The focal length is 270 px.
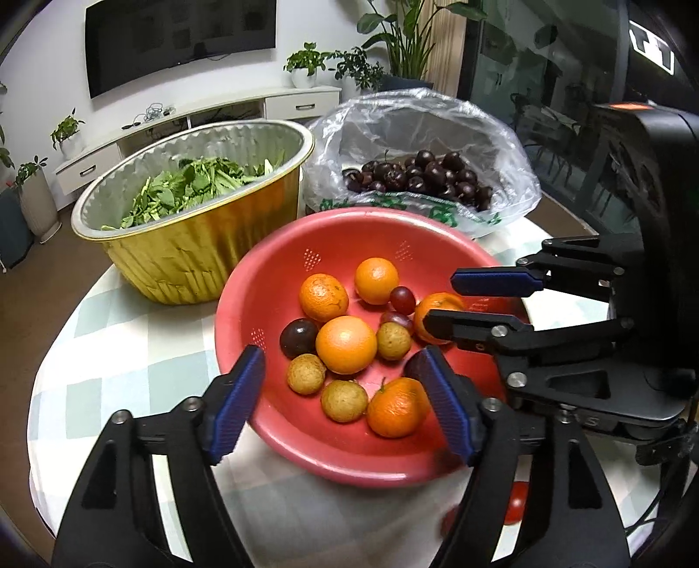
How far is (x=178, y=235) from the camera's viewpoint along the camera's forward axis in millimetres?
145

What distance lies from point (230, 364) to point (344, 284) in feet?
0.408

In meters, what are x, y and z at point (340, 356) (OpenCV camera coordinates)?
(-0.001, 0.044, 0.153)

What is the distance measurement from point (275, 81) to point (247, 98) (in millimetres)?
410

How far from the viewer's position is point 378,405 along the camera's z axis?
133 millimetres

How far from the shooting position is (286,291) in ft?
0.629

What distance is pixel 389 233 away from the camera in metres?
0.214

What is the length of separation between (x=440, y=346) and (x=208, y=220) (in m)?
0.180

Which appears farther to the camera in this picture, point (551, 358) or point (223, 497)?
point (223, 497)

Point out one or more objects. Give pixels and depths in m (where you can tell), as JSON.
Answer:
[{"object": "bench", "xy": [109, 349]}, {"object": "red bowl", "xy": [263, 279], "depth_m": 0.171}]

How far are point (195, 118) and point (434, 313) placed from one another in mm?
1909

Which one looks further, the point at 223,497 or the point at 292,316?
the point at 292,316

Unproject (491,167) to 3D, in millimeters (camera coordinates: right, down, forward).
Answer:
(175, -131, 259)

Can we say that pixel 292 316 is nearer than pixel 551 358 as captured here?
No

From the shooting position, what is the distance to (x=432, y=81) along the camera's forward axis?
176.6cm

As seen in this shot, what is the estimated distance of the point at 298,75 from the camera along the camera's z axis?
1386mm

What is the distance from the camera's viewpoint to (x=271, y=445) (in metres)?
0.096

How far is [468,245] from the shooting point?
0.191m
